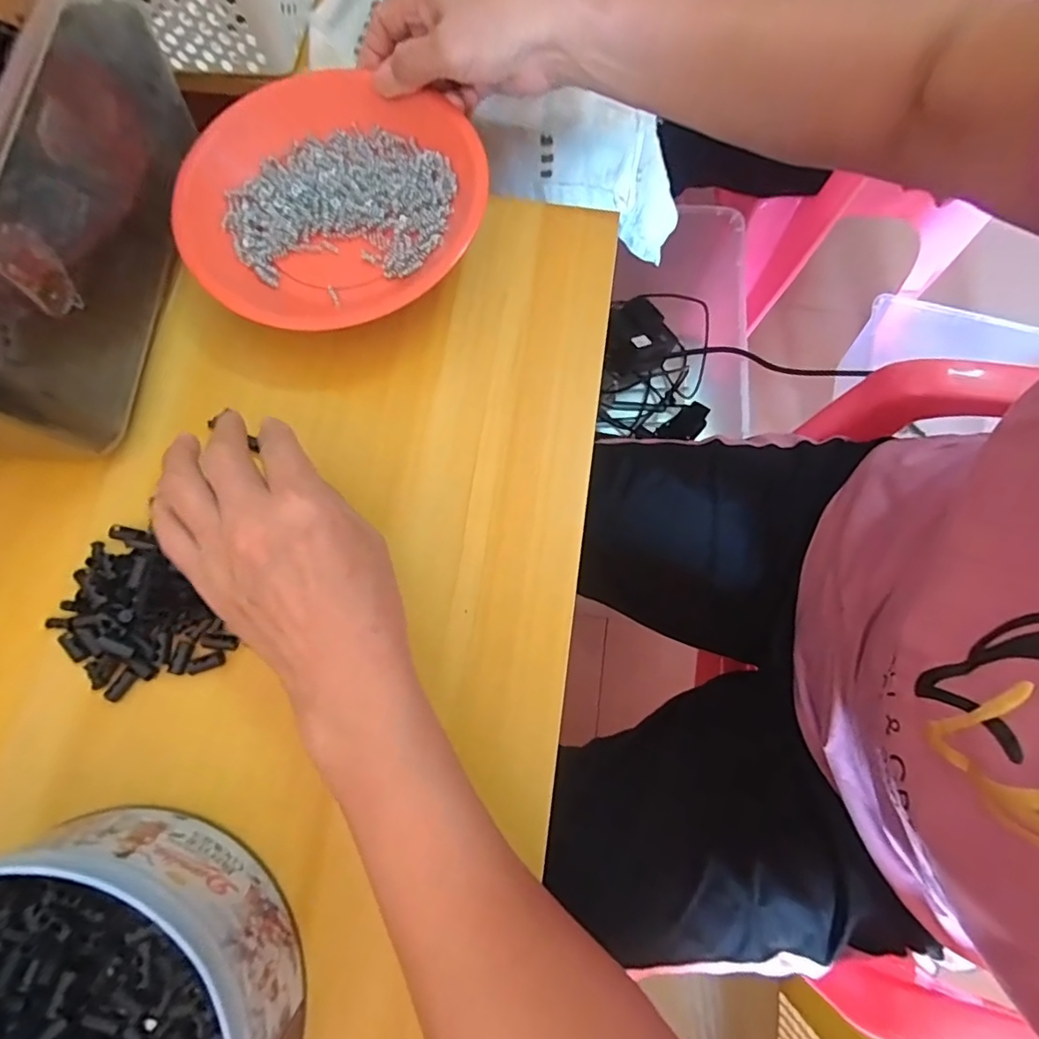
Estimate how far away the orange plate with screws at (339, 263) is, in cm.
35.4
